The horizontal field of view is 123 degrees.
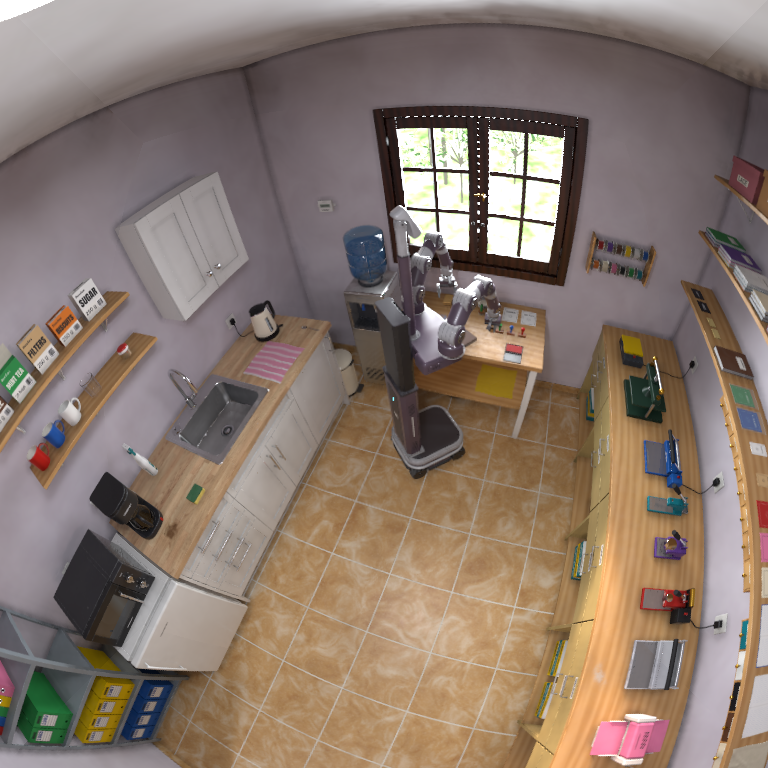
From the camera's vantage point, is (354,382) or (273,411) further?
(354,382)

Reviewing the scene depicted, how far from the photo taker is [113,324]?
1.43 meters

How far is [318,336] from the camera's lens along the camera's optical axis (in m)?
2.26

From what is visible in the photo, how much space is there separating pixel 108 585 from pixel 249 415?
119.1 centimetres

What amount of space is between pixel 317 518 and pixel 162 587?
1.24 meters

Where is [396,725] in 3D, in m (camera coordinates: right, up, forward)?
(0.073, -1.993, 1.402)

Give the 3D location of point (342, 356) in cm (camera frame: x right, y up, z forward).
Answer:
(-33.6, 22.3, 286.8)

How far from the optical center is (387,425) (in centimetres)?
284.4

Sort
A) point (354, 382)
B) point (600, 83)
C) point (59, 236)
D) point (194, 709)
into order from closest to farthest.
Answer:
point (59, 236)
point (600, 83)
point (194, 709)
point (354, 382)

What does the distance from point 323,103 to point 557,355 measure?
8.090ft

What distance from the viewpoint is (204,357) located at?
210.5 centimetres

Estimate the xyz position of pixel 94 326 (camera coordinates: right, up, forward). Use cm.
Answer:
(-121.7, 24.2, 114.0)

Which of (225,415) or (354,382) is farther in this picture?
(354,382)

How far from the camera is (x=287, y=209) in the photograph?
244.0 centimetres

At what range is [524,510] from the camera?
2225 millimetres

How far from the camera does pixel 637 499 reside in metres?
1.36

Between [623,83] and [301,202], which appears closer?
[623,83]

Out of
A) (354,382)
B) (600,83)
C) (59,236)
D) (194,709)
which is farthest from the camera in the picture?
(354,382)

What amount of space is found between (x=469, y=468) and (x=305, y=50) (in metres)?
3.03

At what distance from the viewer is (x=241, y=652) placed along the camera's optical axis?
175.7 cm

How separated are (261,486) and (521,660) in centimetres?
192.4

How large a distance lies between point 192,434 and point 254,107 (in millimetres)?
2229

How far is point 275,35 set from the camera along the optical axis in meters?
0.94
